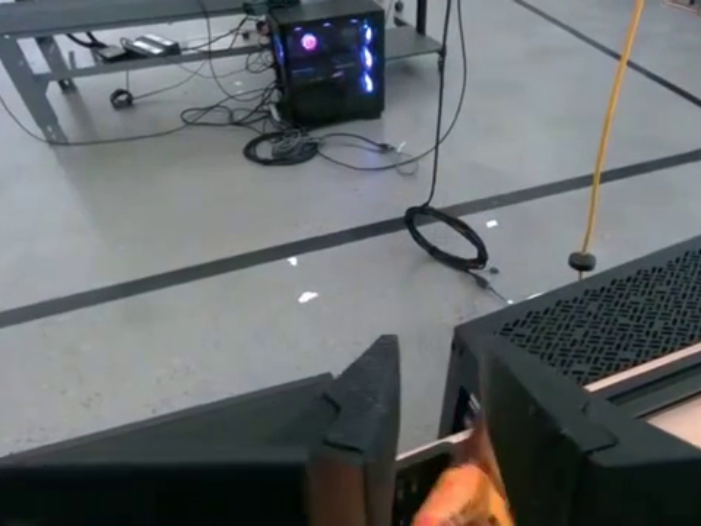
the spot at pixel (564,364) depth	2.0 ft
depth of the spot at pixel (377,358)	0.3 ft
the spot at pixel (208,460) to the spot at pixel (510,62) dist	10.0 ft
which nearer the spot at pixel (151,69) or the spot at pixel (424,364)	the spot at pixel (424,364)
